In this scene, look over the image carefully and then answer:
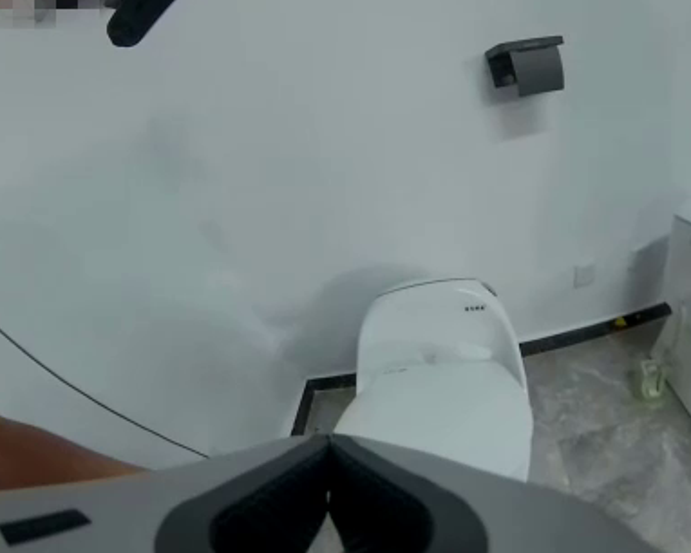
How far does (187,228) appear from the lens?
87.4cm

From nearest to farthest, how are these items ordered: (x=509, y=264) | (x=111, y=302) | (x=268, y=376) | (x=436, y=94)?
1. (x=111, y=302)
2. (x=436, y=94)
3. (x=509, y=264)
4. (x=268, y=376)

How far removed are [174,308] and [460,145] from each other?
0.938m

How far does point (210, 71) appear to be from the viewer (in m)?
0.649

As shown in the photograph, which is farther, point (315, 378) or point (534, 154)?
point (315, 378)

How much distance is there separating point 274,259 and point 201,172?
0.383 meters

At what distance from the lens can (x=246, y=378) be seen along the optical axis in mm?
919

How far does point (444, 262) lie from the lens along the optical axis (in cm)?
87.7

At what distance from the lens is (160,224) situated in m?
0.755

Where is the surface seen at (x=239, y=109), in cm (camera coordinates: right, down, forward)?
(-29.9, -49.1, 70.5)

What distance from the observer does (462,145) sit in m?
0.696

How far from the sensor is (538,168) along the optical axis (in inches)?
27.05

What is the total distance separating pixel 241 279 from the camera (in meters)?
1.010

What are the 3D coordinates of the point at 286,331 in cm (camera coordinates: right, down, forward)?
(-24.8, 23.2, 112.3)

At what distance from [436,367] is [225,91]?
0.956 m

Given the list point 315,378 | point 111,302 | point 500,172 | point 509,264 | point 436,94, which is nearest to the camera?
point 111,302

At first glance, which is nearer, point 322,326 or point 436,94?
point 436,94

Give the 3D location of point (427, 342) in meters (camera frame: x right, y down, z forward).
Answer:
(0.214, 0.168, 0.679)

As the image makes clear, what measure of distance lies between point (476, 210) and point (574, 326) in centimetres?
67.8

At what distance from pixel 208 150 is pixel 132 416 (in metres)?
0.788

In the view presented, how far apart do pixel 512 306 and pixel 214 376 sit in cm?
106.8

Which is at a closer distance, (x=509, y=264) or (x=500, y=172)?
(x=500, y=172)

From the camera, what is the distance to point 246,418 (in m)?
0.855
